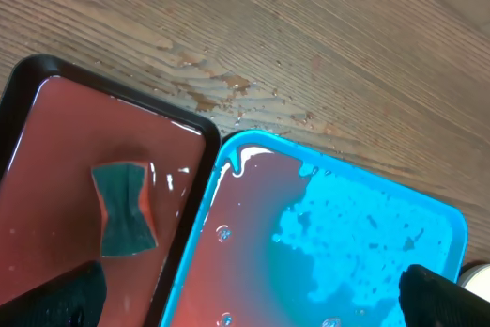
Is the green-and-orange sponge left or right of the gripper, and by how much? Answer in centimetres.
12 cm to the left
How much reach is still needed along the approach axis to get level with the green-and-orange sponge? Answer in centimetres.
18 cm
